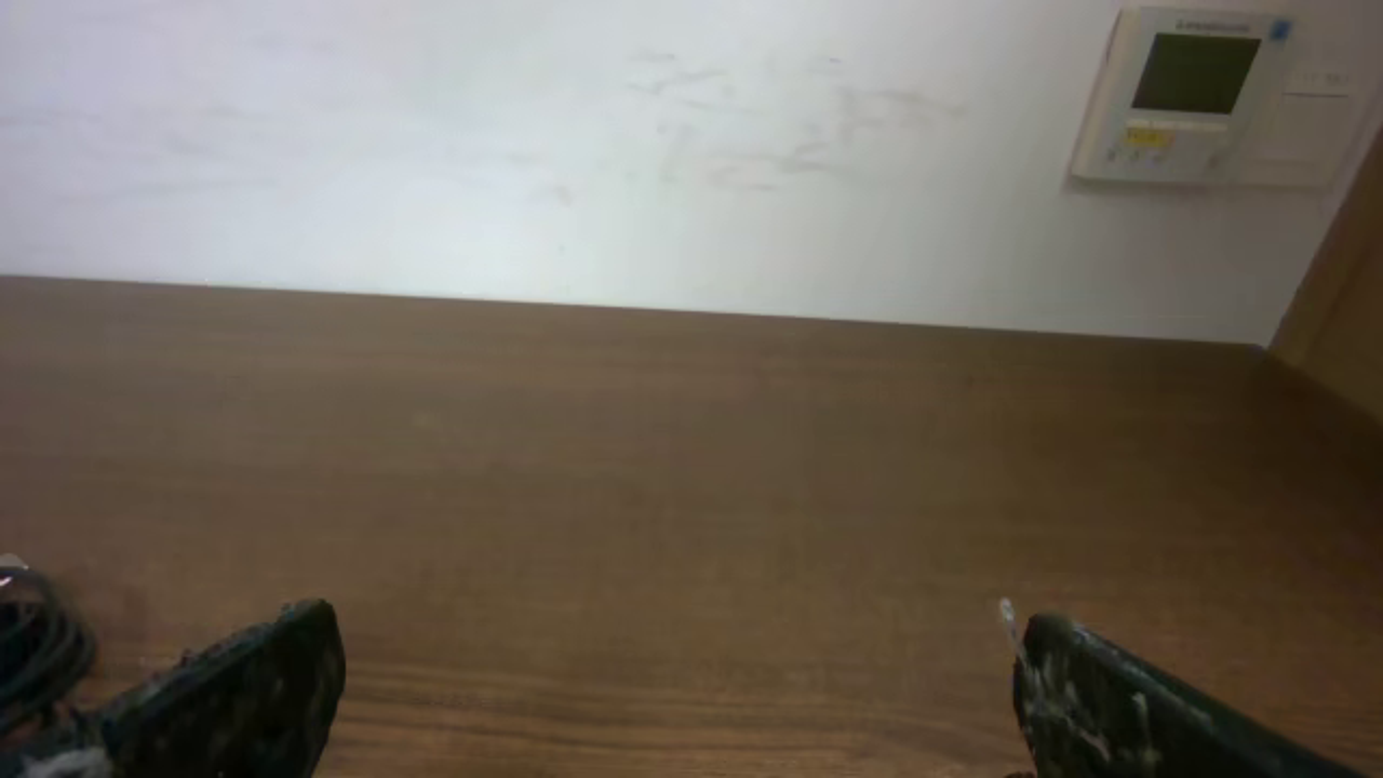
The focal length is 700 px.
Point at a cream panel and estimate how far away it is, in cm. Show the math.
Position in the image: (1204, 94)
Endpoints: (1094, 91), (1275, 102)
Apparent size = √((1275 − 1094)² + (102 − 91)²) = 181 px
True size ≈ 14.9 cm
Distance = focal length × true size ÷ apparent size = 700 × 14.9 ÷ 181 = 57.6 cm
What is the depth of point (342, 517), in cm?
36.4
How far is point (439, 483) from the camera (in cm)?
39.4
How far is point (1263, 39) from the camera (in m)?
0.535
